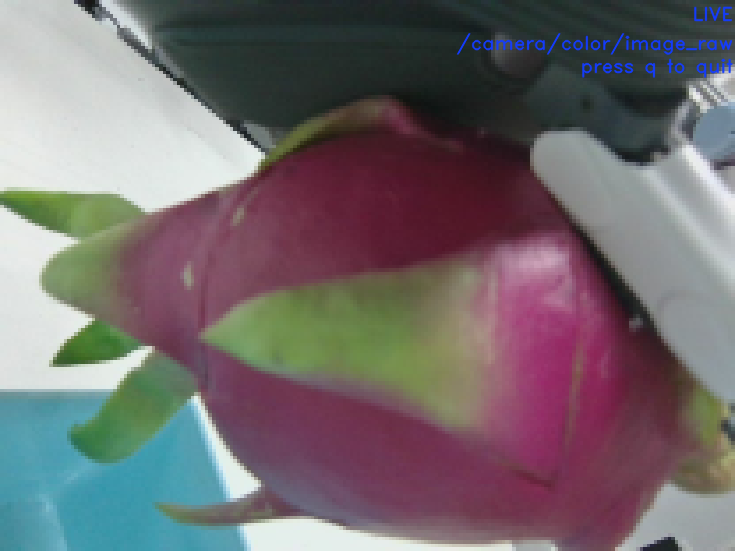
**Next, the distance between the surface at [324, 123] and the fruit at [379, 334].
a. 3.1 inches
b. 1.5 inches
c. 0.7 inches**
b

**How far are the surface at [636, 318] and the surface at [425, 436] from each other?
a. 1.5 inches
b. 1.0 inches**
a

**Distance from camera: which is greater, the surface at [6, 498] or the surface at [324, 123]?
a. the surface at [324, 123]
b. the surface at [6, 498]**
b

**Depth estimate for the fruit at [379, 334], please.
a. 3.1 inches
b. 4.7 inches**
a

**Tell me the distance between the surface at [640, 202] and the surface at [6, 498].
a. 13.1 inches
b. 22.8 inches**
a

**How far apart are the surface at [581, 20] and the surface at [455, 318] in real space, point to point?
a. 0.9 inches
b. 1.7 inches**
b

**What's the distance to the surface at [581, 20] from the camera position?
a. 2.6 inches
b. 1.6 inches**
a

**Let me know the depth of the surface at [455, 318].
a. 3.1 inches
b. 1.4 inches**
a

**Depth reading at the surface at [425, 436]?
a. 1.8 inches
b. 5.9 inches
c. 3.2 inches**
c

